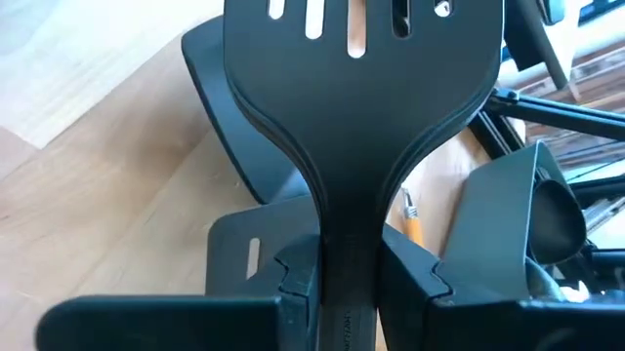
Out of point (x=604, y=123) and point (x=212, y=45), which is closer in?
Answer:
point (x=212, y=45)
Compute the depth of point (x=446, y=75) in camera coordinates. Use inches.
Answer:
3.2 inches
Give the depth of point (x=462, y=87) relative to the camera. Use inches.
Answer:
3.2 inches
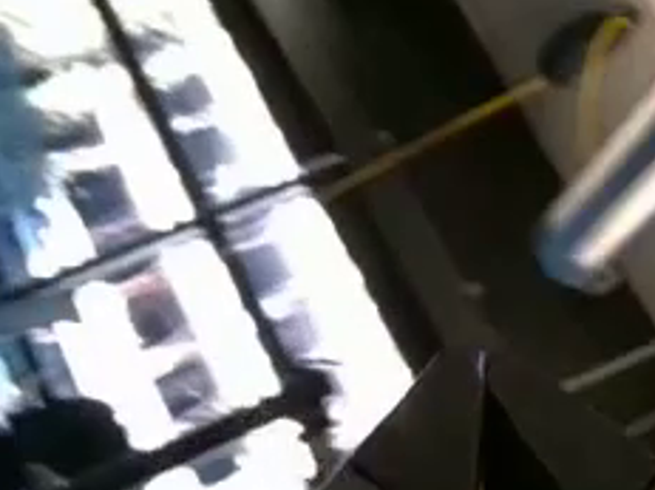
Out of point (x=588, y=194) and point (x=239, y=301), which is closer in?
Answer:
point (x=588, y=194)
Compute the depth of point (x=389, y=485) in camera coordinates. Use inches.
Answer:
2.8 inches
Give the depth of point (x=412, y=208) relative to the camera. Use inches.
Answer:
150.2 inches
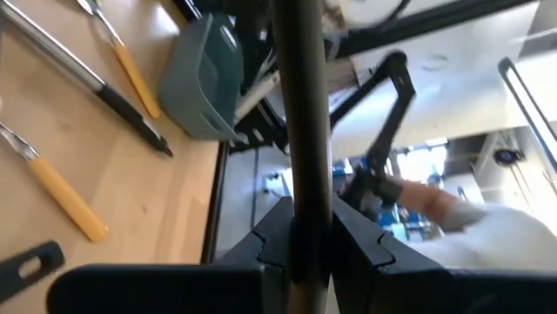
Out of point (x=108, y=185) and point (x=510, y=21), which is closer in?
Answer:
point (x=108, y=185)
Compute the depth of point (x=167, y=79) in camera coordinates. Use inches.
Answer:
15.4 inches
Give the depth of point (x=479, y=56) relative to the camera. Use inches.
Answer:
110.3 inches
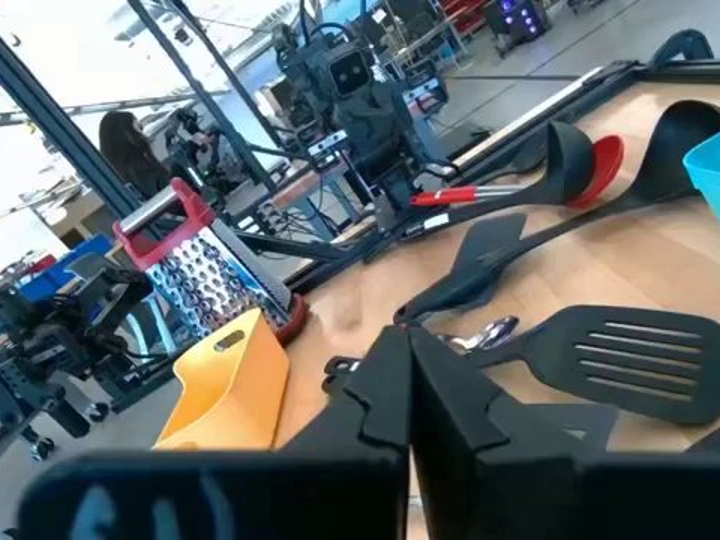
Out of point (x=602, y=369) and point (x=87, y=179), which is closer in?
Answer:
point (x=602, y=369)
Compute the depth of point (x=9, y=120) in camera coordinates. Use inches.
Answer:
145.3 inches
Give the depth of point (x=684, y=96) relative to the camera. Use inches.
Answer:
21.8 inches
